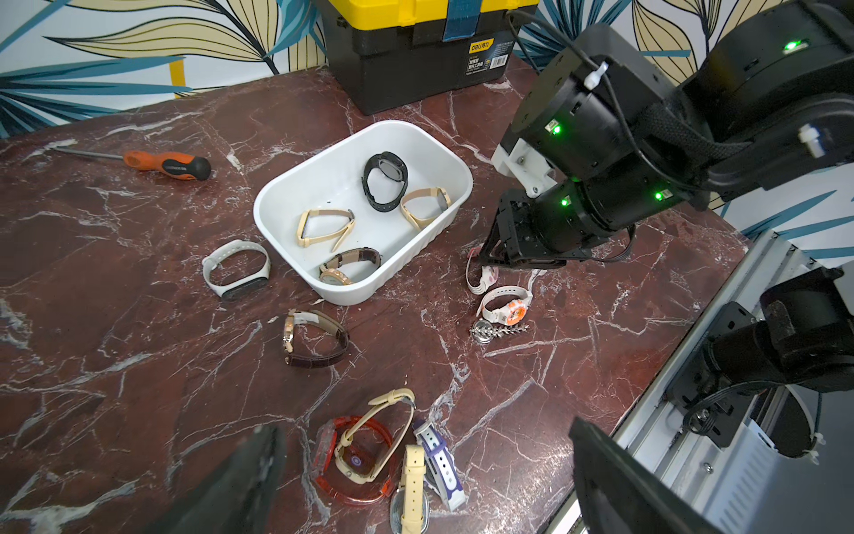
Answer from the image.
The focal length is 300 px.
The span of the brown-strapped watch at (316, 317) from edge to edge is 0.064m.
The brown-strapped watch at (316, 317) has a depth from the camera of 0.318m.
